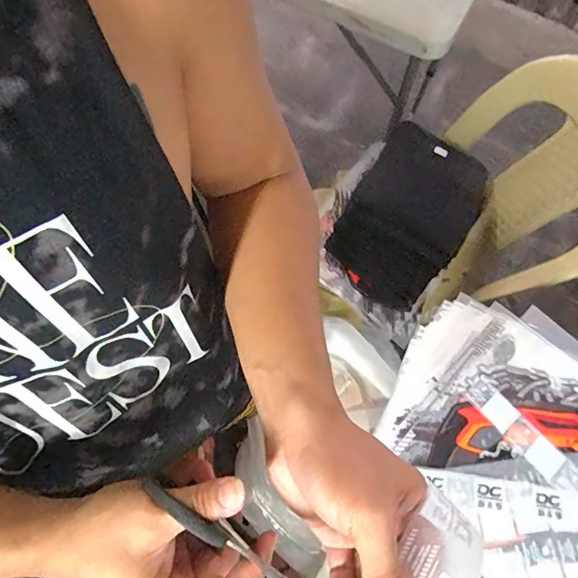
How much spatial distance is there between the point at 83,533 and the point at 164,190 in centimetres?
19.6

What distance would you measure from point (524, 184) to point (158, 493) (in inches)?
37.43

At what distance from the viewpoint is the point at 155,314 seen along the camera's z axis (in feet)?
0.875

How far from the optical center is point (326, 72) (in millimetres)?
1817

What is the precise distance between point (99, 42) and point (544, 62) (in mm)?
982

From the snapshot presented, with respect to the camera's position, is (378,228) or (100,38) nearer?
(100,38)

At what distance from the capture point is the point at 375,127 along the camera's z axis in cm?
166.5

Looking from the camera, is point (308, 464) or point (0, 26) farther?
point (308, 464)

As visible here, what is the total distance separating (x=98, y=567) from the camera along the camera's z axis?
0.796 feet

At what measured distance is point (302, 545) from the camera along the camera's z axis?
862 millimetres

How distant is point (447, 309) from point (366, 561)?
1.531ft

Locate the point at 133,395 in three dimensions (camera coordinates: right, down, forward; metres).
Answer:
(-0.114, 0.078, 0.319)

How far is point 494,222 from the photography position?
0.967 meters

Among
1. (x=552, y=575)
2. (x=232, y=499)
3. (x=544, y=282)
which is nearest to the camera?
(x=232, y=499)

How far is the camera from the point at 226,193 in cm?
34.5

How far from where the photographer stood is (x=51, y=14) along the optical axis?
0.157 metres

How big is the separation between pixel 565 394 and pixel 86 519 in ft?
1.933

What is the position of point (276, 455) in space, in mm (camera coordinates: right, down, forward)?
(-8, 102, 266)

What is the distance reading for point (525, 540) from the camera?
50.8 centimetres

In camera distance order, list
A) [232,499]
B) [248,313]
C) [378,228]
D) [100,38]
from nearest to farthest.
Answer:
[100,38] → [232,499] → [248,313] → [378,228]

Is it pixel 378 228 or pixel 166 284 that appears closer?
pixel 166 284

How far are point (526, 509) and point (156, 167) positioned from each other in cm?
56.9

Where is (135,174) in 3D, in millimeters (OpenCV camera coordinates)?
(-71, -53, 201)
